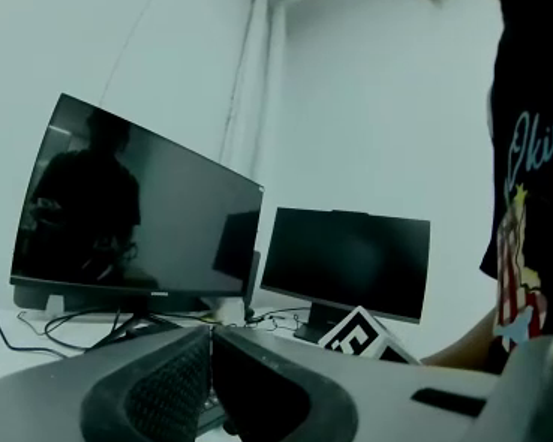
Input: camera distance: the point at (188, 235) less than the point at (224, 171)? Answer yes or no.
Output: Yes.
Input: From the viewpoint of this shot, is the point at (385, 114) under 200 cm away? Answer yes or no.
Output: Yes.
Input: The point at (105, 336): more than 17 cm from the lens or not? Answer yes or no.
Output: Yes.
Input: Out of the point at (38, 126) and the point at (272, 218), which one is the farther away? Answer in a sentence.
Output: The point at (272, 218) is the farther one.
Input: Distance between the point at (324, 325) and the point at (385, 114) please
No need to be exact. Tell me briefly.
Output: Estimated: 94 cm.
